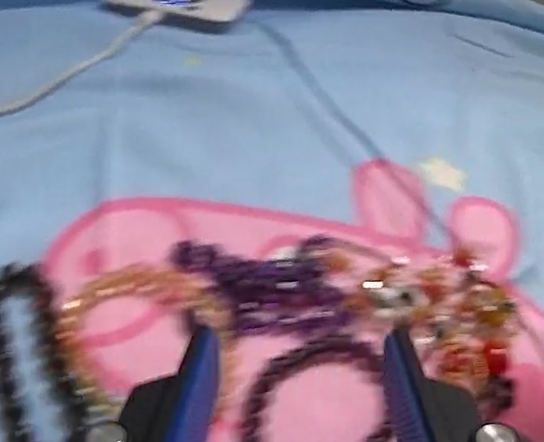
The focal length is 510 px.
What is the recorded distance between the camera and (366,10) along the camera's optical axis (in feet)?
1.220

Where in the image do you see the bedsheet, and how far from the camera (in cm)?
[209, 132], 25.3 cm

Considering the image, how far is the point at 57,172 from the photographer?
219 mm

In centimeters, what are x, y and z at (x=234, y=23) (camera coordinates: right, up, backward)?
(-2.7, 13.6, -33.1)

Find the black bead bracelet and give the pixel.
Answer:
[16,362]

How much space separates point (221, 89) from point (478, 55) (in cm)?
22.1

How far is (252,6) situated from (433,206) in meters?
0.212

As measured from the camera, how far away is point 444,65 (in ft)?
1.132

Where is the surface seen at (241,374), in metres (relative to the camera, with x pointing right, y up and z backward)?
(-0.011, -0.054, -0.172)

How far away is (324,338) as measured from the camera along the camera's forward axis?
18.6 cm

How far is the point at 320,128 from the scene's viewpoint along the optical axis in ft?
0.880

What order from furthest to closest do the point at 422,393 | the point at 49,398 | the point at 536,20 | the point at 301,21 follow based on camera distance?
the point at 536,20 > the point at 301,21 > the point at 49,398 > the point at 422,393

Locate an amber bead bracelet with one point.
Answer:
(119, 305)

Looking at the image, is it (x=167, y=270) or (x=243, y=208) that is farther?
(x=243, y=208)

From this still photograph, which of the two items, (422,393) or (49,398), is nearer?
(422,393)

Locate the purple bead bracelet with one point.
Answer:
(320, 416)

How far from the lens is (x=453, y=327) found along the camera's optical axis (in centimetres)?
19.7

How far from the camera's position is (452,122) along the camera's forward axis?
0.972 ft

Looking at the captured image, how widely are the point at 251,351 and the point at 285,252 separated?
0.048 metres

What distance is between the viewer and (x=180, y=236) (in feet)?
0.681

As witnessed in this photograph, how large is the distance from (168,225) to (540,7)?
40.0 cm
